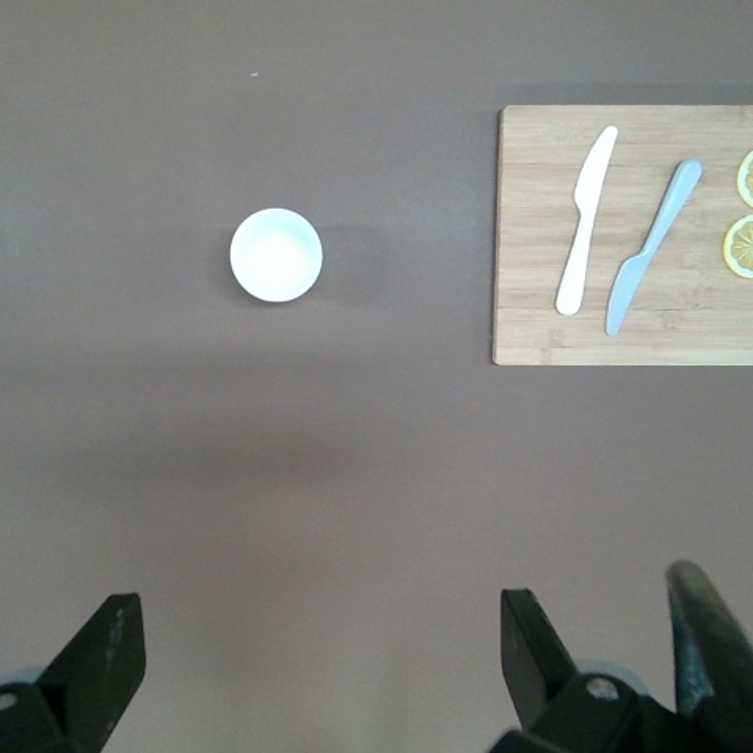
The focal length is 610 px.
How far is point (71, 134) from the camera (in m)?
0.566
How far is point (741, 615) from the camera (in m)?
0.634
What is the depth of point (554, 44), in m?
0.549
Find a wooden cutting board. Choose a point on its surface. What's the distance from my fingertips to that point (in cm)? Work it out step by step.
Where the fingertips would meet: pixel (321, 600), depth ≈ 16.4 cm
Wooden cutting board: pixel (697, 312), depth ≈ 57.6 cm
Ahead = object depth - fingertip depth = 57.6 - 16.4 = 41.2 cm
Right of the fingertips ≈ 33.1 cm
Down from the fingertips ≈ -12.3 cm
Distance = √(ahead² + right² + down²) = √(41.2² + 33.1² + (-12.3)²) = 54.3 cm
